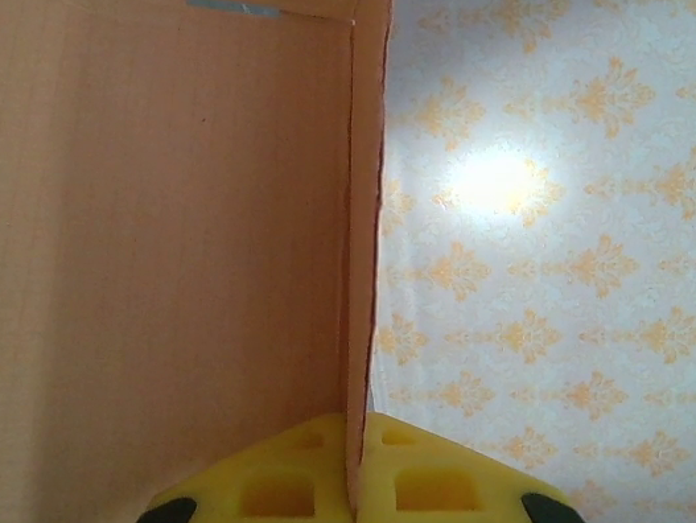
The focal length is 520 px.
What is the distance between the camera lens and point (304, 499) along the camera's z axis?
74mm

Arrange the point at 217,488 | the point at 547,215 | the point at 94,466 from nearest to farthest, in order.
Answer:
the point at 217,488, the point at 94,466, the point at 547,215

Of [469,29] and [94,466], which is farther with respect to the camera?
[469,29]

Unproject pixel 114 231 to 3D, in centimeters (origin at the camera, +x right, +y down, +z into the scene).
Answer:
(-5.1, -0.7, 11.3)

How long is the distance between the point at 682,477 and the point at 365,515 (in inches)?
24.01

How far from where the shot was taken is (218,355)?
0.111m

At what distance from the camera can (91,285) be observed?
0.368ft

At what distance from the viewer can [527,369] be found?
0.507 meters

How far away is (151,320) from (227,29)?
0.224ft

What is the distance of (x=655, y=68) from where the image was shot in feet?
1.210

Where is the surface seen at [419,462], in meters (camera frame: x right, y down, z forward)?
(0.010, 0.029, 0.076)

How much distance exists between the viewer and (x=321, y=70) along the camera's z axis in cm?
11.6

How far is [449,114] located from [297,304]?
33.8 centimetres

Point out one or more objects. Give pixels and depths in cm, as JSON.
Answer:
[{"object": "box", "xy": [138, 262], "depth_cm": 11.3}]

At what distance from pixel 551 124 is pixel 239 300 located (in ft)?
1.183

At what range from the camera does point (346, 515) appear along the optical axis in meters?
0.063

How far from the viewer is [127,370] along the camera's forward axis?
0.364 ft

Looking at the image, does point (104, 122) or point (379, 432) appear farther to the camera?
point (104, 122)
